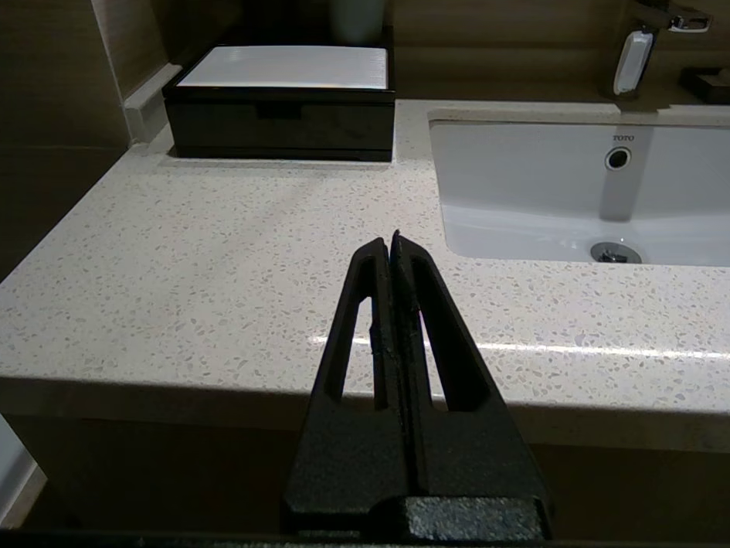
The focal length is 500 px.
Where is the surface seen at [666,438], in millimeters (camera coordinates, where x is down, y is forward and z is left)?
(93, 285, -170)

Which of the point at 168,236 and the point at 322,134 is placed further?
the point at 322,134

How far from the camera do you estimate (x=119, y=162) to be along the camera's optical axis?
0.484 metres

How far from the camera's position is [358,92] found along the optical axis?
45.4 cm

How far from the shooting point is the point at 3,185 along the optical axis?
55.8 centimetres

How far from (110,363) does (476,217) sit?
0.491m

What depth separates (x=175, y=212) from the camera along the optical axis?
0.416 m

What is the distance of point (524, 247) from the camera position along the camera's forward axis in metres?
0.626

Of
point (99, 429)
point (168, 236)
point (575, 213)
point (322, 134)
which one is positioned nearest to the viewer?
point (99, 429)

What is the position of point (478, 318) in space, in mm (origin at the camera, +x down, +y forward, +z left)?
(29, 321, -72)

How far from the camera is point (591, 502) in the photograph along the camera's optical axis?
348 mm

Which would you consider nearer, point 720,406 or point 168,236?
point 720,406

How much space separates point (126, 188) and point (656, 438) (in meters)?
0.448

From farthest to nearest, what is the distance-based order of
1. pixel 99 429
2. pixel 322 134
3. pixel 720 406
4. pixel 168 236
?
1. pixel 322 134
2. pixel 168 236
3. pixel 99 429
4. pixel 720 406

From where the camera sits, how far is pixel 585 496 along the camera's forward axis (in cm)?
34.4

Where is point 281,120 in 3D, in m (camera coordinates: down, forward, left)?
(-0.143, 0.469, 0.079)

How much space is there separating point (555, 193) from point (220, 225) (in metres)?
0.450

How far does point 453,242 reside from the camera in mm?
621

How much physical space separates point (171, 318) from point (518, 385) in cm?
21.7

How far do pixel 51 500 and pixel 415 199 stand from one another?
0.478 meters

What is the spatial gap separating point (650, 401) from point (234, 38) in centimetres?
56.7

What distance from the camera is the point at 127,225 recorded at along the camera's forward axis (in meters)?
0.401
